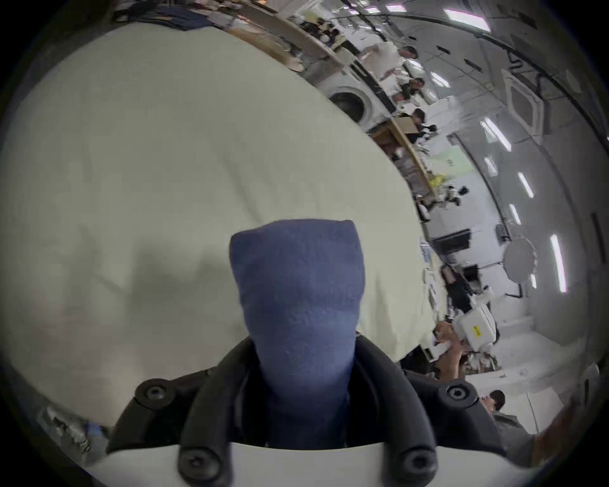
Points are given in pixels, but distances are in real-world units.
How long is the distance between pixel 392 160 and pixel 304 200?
4.756 metres

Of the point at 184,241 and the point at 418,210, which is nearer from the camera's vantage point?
the point at 184,241

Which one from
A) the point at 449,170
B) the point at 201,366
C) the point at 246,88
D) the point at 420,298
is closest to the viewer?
the point at 201,366

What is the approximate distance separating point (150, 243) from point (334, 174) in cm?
42.1

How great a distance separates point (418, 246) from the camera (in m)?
0.941

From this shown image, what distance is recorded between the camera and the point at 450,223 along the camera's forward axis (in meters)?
3.901

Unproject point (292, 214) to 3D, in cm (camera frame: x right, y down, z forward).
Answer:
(-2.1, -5.0, 29.7)

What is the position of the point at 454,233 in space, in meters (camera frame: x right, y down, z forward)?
(4.142, -0.282, 3.891)

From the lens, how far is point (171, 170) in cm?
17.3

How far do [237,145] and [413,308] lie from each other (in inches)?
30.20

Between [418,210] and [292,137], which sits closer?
[292,137]

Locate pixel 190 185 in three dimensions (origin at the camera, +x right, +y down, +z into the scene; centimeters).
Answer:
(-14.2, -7.3, 19.0)

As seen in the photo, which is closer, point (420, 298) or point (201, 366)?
point (201, 366)

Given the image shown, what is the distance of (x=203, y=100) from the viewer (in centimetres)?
22.3

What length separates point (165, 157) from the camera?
169 mm

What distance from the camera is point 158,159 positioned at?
16.2 cm

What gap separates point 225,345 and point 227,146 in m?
0.281

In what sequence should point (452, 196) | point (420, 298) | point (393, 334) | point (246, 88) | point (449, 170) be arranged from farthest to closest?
1. point (449, 170)
2. point (452, 196)
3. point (420, 298)
4. point (393, 334)
5. point (246, 88)

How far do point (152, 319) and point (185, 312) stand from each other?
37 mm

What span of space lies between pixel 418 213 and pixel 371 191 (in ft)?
13.056

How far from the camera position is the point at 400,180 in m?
1.157

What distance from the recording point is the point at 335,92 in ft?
3.384

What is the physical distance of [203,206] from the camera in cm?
19.7
